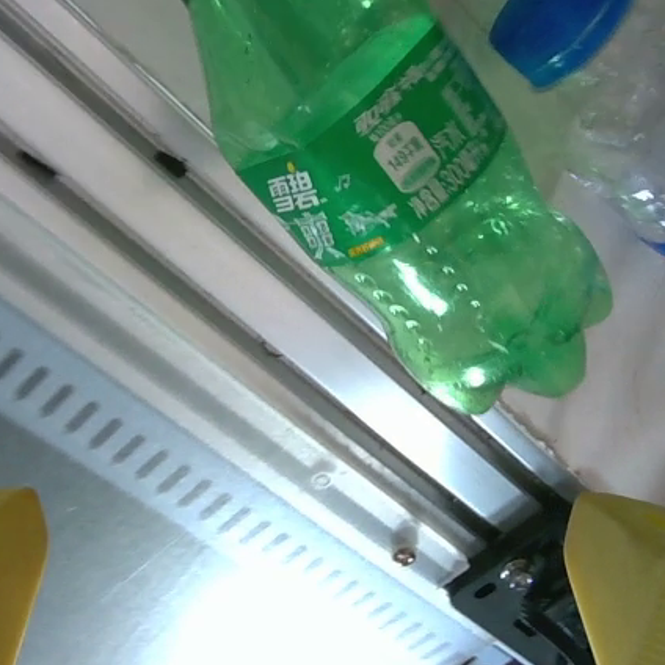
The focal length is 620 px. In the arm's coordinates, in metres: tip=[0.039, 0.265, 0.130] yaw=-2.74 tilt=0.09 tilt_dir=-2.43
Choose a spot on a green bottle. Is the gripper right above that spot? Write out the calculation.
Green bottle: at (414, 192)
Spot straight below the gripper: (279, 244)
Offset right in the picture ≈ 0.028 m
Offset up in the picture ≈ 0.035 m
Picture right, in the arm's axes = (cos(yaw), sin(yaw)) = (cos(-2.74), sin(-2.74)) = (-0.920, -0.391)
Picture up, in the arm's axes = (-sin(yaw), cos(yaw)) = (0.391, -0.920)
Move = offset right × picture right + offset up × picture up = 0.028 × (-0.920, -0.391) + 0.035 × (0.391, -0.920) = (-0.012, -0.043) m
Goal = tip + move = (0.039, 0.265) + (-0.012, -0.043) = (0.027, 0.222) m
Distance to move = √((-0.012)² + (-0.043)²) = 0.045 m
Lined up (within 0.02 m)? 0.045 ≥ 0.02, so no
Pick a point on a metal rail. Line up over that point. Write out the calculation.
Metal rail: at (273, 333)
Spot straight below the gripper: (279, 244)
Offset right in the picture ≈ -0.002 m
Offset up in the picture ≈ -0.034 m
Picture right, in the arm's axes = (cos(yaw), sin(yaw)) = (cos(-2.74), sin(-2.74)) = (-0.920, -0.391)
Picture up, in the arm's axes = (-sin(yaw), cos(yaw)) = (0.391, -0.920)
Move = offset right × picture right + offset up × picture up = -0.002 × (-0.920, -0.391) + (-0.034) × (0.391, -0.920) = (-0.011, 0.032) m
Goal = tip + move = (0.039, 0.265) + (-0.011, 0.032) = (0.028, 0.297) m
Distance to move = √((-0.011)² + 0.032²) = 0.034 m
Lined up before moving (within 0.02 m)? 0.034 ≥ 0.02, so no
